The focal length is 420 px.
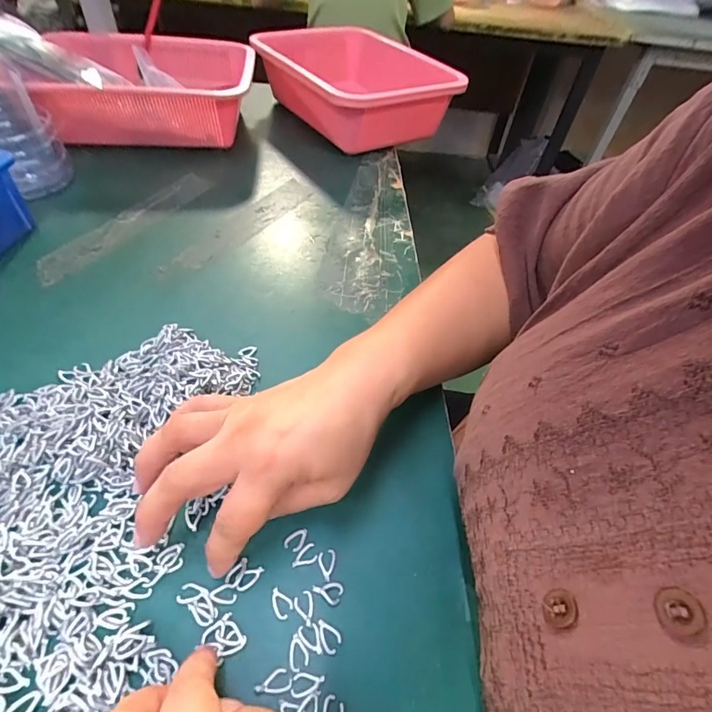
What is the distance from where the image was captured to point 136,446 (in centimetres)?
27.0

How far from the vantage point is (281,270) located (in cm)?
40.9

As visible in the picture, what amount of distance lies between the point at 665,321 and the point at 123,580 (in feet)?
0.948

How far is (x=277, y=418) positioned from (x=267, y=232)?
0.294m

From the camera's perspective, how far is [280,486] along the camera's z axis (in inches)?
8.03

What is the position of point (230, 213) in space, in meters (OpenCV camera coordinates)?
(-0.144, -0.164, 0.478)

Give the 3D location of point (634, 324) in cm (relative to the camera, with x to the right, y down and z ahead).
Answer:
(11.3, -1.3, 16.8)

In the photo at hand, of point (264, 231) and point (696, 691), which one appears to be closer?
point (696, 691)

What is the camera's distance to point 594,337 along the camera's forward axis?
181mm

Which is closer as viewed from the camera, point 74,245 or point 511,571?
point 511,571

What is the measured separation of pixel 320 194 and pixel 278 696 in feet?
1.595

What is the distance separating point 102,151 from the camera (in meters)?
0.520

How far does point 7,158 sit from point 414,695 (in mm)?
514

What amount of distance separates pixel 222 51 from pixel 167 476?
62.3 centimetres

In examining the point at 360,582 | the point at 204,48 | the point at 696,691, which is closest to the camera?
the point at 696,691

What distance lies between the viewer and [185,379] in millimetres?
299

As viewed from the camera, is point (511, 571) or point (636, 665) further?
point (511, 571)

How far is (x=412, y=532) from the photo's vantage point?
258 mm

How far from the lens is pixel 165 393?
0.293m

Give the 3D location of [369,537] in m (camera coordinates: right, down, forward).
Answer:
(0.008, 0.111, 0.254)

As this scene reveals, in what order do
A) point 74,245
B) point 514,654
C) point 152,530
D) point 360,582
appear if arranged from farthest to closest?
1. point 74,245
2. point 360,582
3. point 152,530
4. point 514,654

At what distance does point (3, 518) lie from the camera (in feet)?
0.786

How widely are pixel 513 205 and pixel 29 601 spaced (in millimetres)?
374
